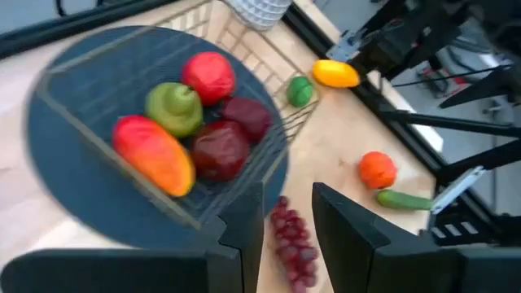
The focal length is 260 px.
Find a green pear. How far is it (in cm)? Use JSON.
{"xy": [174, 107], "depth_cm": 33.0}
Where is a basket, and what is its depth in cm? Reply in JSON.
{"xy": [103, 97], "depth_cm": 36.6}
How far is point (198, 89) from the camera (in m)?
0.39
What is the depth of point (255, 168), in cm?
43.9
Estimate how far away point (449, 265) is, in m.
0.04
